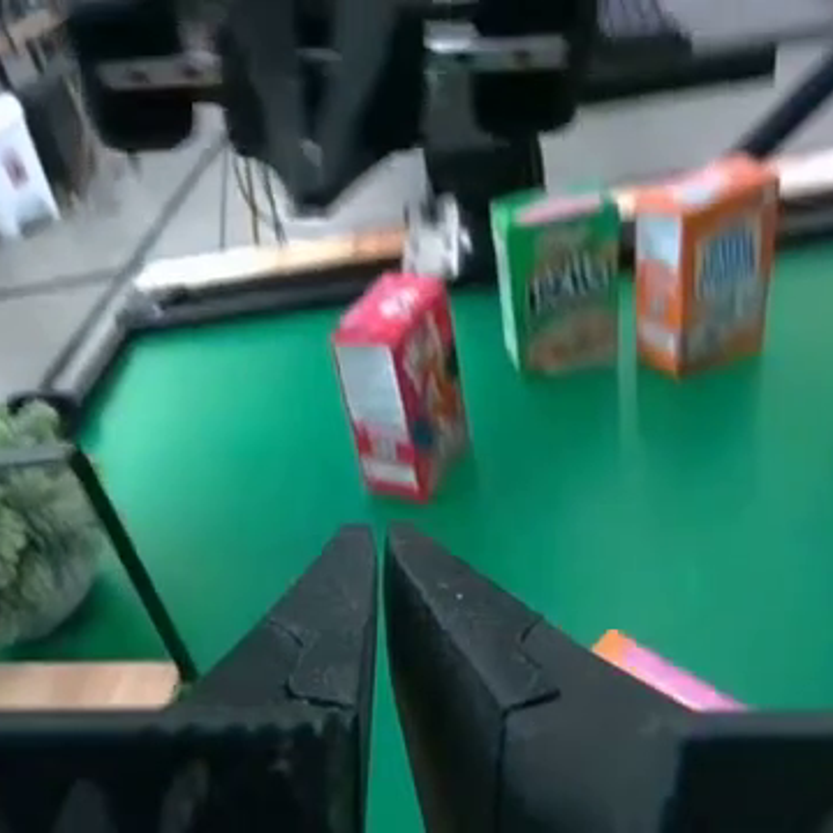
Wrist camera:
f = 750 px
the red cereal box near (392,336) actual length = 5.4 in
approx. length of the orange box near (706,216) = 5.1 in
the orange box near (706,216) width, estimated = 3.3 in
